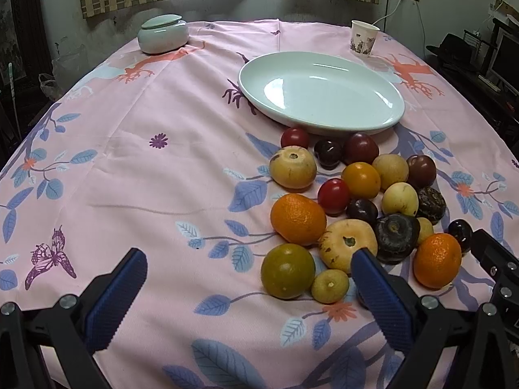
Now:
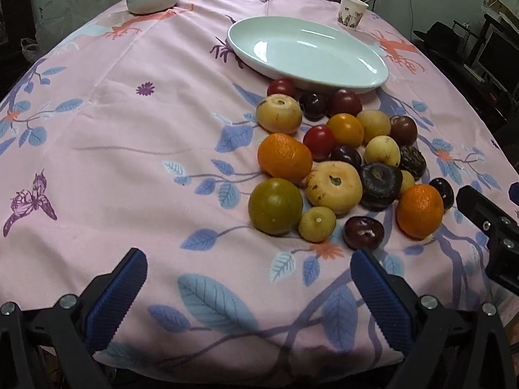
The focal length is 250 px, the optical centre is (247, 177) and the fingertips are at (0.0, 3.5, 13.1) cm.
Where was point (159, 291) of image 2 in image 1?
[174, 351]
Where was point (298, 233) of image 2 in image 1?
[311, 295]
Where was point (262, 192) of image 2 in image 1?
[273, 261]
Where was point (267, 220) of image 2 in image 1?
[278, 289]
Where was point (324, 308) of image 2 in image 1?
[332, 369]
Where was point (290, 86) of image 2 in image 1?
[304, 134]
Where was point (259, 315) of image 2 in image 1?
[268, 378]
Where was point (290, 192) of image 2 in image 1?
[301, 259]
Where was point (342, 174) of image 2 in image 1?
[356, 233]
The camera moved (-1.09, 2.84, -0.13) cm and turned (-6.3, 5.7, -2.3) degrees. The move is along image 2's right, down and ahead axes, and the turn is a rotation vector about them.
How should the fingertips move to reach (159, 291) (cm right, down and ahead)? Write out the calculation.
In image 1: (174, 351)
Lens distortion: too large to triangulate
Depth by eye ≈ 13.6 cm
Right of the camera ≈ -5.4 cm
Down from the camera ≈ 7.0 cm
Offset = (right, down, depth) − fingertips = (-5.4, 7.0, 13.6) − (0.0, 3.5, 13.1) = (-5.4, 3.5, 0.5) cm
Would closing now pinch that exact spot? no
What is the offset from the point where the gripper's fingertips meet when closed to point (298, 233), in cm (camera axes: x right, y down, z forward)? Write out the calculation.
In image 1: (311, 295)
Lens distortion: too large to triangulate
Depth by eye ≈ 18.2 cm
Right of the camera ≈ 3.8 cm
Down from the camera ≈ 4.2 cm
Offset = (right, down, depth) − fingertips = (3.8, 4.2, 18.2) − (0.0, 3.5, 13.1) = (3.8, 0.7, 5.1) cm
Would closing now pinch that exact spot? no
